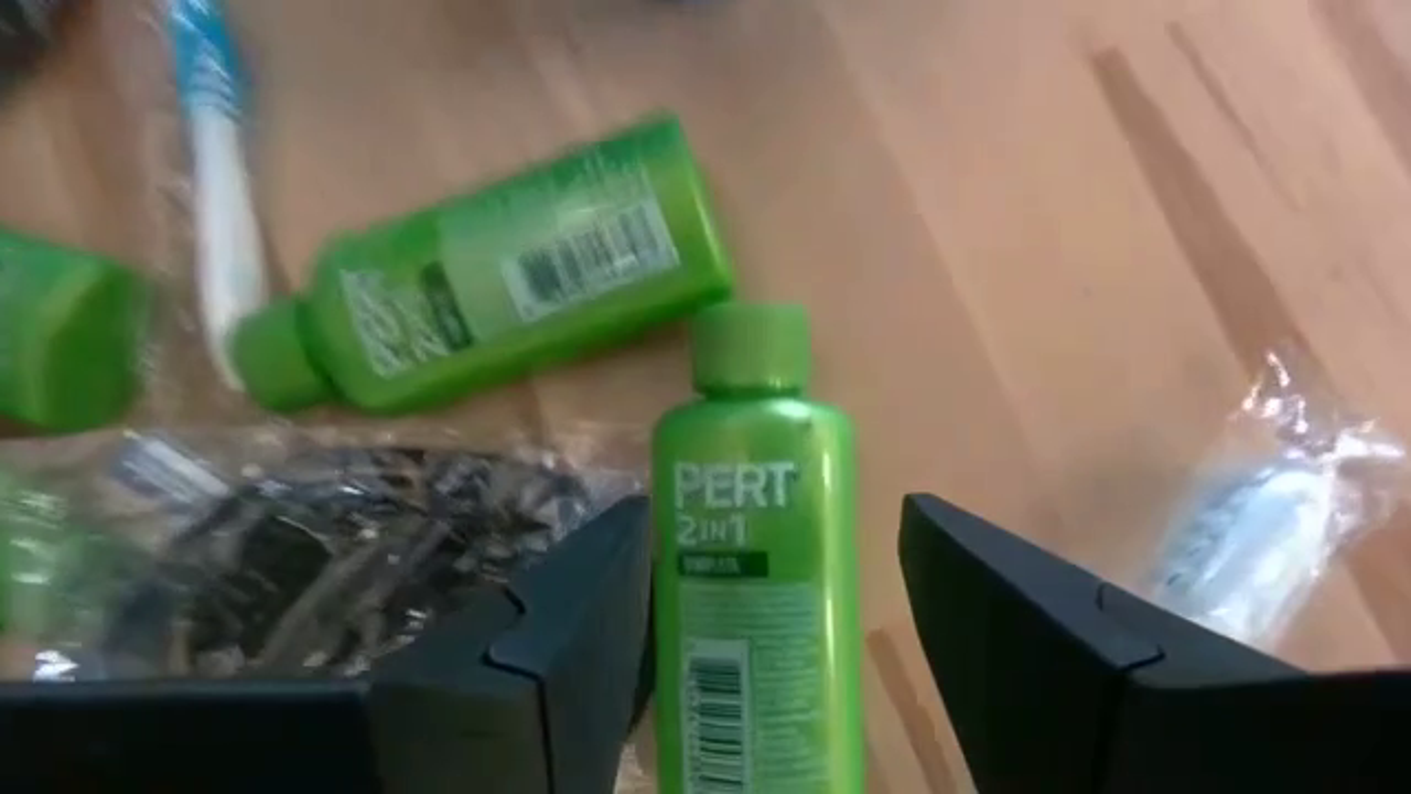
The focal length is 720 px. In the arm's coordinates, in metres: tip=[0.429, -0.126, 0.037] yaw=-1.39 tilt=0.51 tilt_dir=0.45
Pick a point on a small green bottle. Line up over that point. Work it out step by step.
Small green bottle: pixel (750, 596)
Going straight down, the gripper lands at: (786, 518)
Error right in the image: about -0.005 m
Error up in the image: about -0.012 m
Image right, in the arm's axes = (cos(yaw), sin(yaw)) = (cos(-1.39), sin(-1.39)) = (0.180, -0.984)
Image up, in the arm's axes = (-sin(yaw), cos(yaw)) = (0.984, 0.180)
Move = error right * image right + error up * image up = -0.005 * (0.180, -0.984) + (-0.012) * (0.984, 0.180) = (-0.013, 0.003) m
New position = tip + move = (0.429, -0.126) + (-0.013, 0.003) = (0.416, -0.123) m
Length of the move = sqrt((-0.013)^2 + 0.003^2) = 0.013 m
Lined up before moving (within 0.02 m)? 0.013 < 0.02, so yes
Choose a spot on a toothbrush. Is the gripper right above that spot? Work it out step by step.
Toothbrush: pixel (210, 133)
Going straight down, the gripper lands at: (786, 518)
Error right in the image: about -0.129 m
Error up in the image: about 0.083 m
Image right, in the arm's axes = (cos(yaw), sin(yaw)) = (cos(-1.39), sin(-1.39)) = (0.180, -0.984)
Image up, in the arm's axes = (-sin(yaw), cos(yaw)) = (0.984, 0.180)
Move = error right * image right + error up * image up = -0.129 * (0.180, -0.984) + 0.083 * (0.984, 0.180) = (0.058, 0.142) m
New position = tip + move = (0.429, -0.126) + (0.058, 0.142) = (0.487, 0.016) m
Length of the move = sqrt(0.058^2 + 0.142^2) = 0.153 m
Lined up (within 0.02 m)? 0.153 >= 0.02, so no
